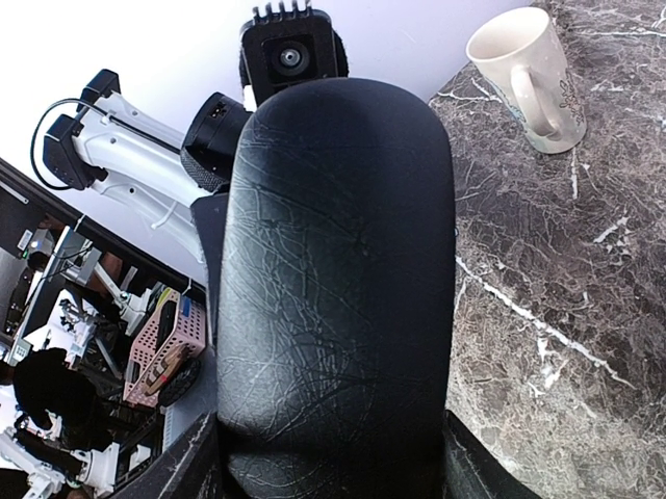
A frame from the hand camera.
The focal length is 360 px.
The surface at (509, 14) lies at roughly 10.8 inches from the camera.
The surface at (260, 405) lies at roughly 3.0 inches from the camera.
The surface at (309, 61) lies at roughly 5.1 inches from the camera.
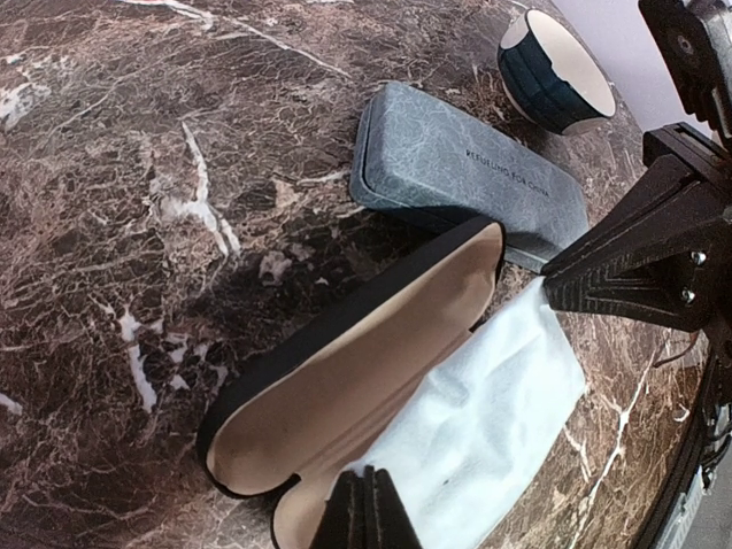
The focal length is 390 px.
The surface at (683, 277) lies at roughly 4.9 inches from the camera.
The surface at (608, 25) lies at roughly 18.7 inches from the camera.
The surface at (160, 49) lies at roughly 6.6 inches from the camera.
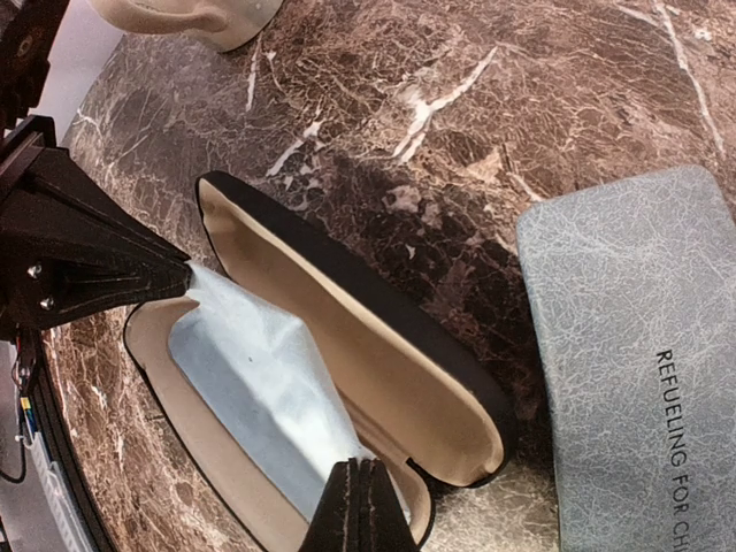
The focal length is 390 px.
The surface at (240, 243) lies at roughly 6.9 inches from the camera.
The surface at (644, 390) lies at roughly 3.1 inches from the camera.
The surface at (547, 78) lies at roughly 5.4 inches from the camera.
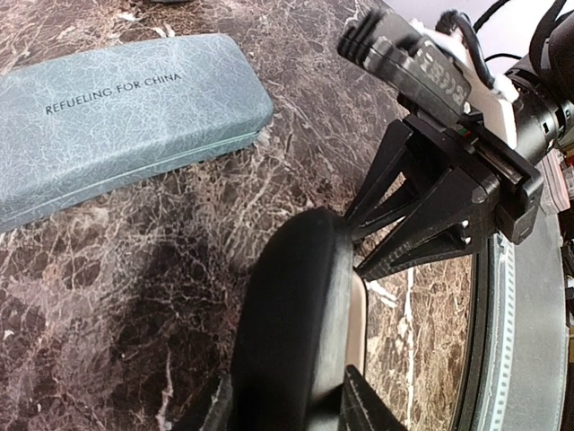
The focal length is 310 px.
The surface at (453, 408) lies at roughly 8.0 inches from the camera.
The surface at (236, 365) lies at roughly 3.9 inches from the camera.
The surface at (189, 405) lies at roughly 4.8 inches from the camera.
